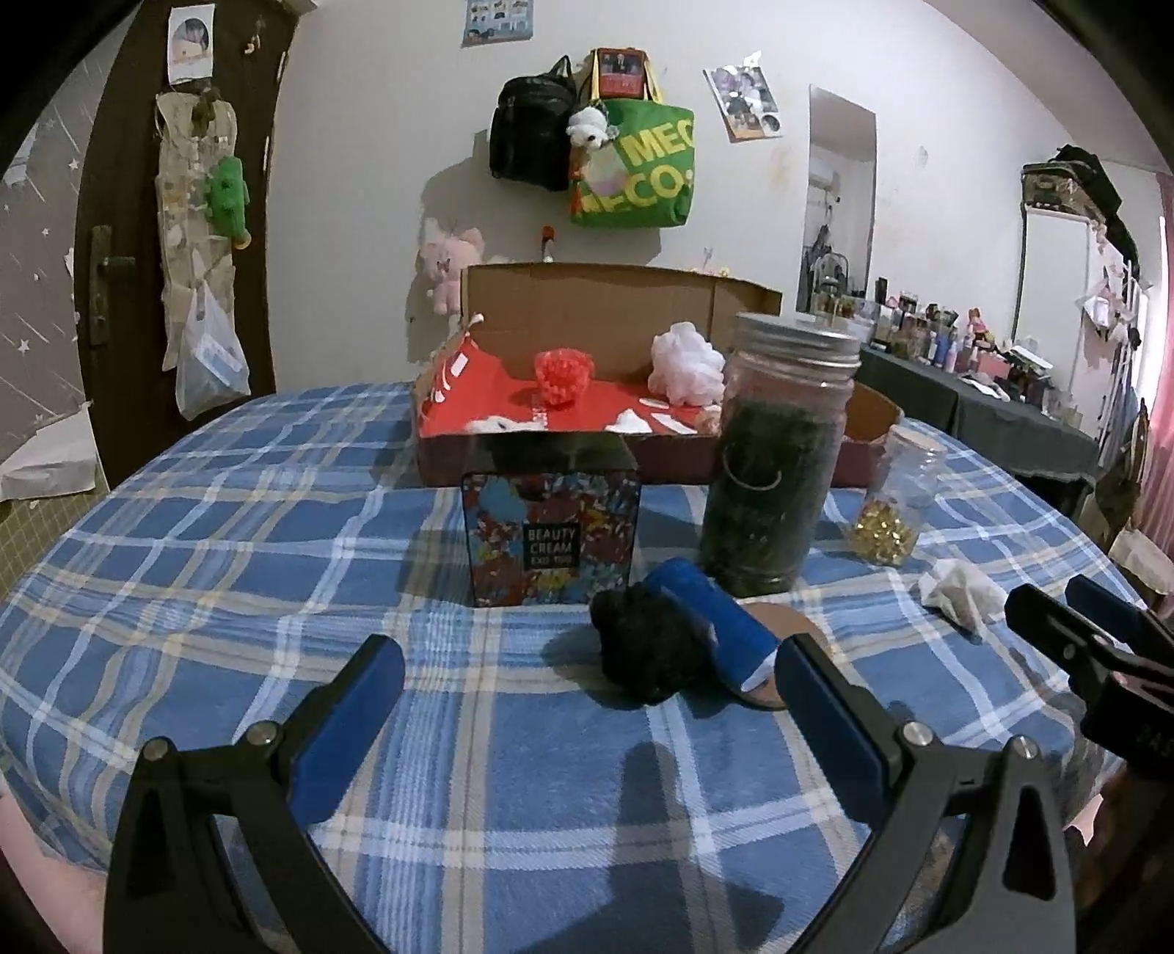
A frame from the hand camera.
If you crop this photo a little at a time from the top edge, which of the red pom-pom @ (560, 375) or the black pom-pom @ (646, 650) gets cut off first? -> the red pom-pom
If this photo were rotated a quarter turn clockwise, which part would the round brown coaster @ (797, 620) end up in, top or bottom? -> bottom
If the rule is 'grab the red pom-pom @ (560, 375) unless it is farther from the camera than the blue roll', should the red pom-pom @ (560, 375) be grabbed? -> no
